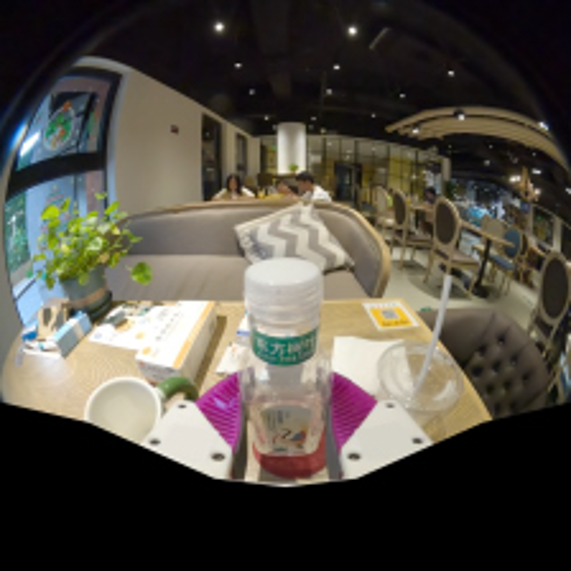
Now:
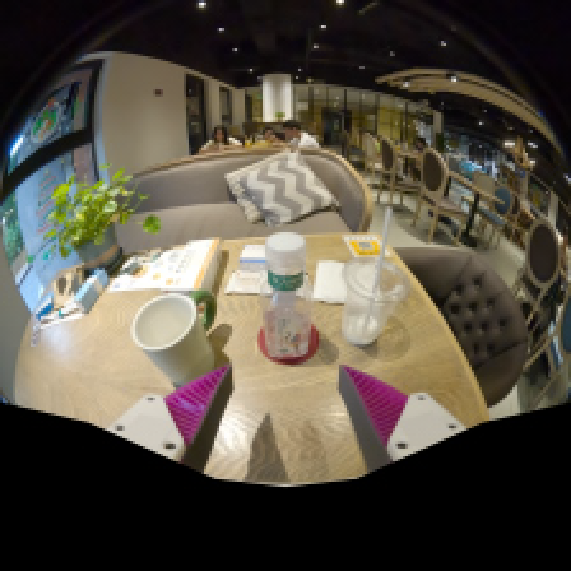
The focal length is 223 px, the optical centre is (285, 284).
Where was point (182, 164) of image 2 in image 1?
[192, 209]
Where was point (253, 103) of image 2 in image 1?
[268, 153]
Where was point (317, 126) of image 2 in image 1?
[329, 180]
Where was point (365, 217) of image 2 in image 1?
[382, 278]
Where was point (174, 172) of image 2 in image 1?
[183, 216]
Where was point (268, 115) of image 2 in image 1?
[283, 167]
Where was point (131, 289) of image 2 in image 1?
[111, 344]
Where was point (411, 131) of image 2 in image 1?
[421, 182]
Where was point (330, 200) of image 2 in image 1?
[344, 258]
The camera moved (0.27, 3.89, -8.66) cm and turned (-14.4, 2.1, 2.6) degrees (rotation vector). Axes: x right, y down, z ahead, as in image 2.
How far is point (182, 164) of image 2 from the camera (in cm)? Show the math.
Same point in image 1: (192, 209)
Lens distortion: too large to triangulate
Depth by eye ≈ 119.4 cm
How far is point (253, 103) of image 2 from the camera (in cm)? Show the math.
Same point in image 1: (268, 153)
Lens distortion: too large to triangulate
Depth by eye ≈ 443.8 cm
